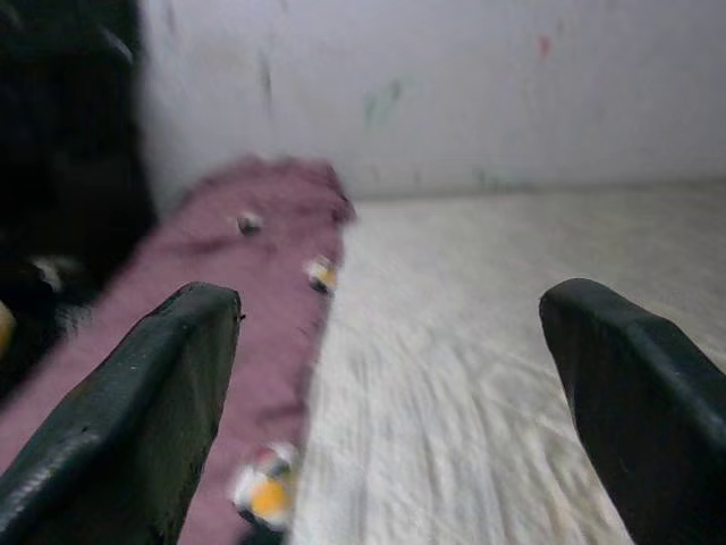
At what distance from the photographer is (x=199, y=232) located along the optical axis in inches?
40.02

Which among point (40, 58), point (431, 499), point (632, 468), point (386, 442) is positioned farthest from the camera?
point (40, 58)

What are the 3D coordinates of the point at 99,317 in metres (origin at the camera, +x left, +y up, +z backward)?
(0.475, -0.085, -0.820)

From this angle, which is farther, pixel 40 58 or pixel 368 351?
pixel 40 58

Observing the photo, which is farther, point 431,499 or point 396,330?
point 396,330

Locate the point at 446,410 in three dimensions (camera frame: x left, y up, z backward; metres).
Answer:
(-0.104, -0.179, -0.586)

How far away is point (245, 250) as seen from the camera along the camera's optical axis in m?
0.97

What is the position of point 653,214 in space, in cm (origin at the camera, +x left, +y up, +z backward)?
(-68.4, 13.2, -108.5)

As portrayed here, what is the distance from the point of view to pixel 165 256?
965 millimetres

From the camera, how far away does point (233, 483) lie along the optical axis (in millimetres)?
490

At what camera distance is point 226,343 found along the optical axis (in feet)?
0.30

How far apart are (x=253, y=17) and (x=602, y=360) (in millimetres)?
1243

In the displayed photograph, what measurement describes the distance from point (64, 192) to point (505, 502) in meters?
0.98

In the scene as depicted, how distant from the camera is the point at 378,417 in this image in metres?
0.58

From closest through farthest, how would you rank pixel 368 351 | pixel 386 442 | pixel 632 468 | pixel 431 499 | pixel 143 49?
pixel 632 468
pixel 431 499
pixel 386 442
pixel 368 351
pixel 143 49

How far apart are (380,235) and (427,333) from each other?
0.39 m

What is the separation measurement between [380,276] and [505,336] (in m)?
0.28

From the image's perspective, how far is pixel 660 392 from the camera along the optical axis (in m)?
0.07

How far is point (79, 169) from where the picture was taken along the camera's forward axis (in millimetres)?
981

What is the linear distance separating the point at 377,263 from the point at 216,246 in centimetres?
34.9

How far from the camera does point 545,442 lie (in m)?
0.53

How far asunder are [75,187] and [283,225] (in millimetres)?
444

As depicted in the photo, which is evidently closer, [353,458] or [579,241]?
[353,458]
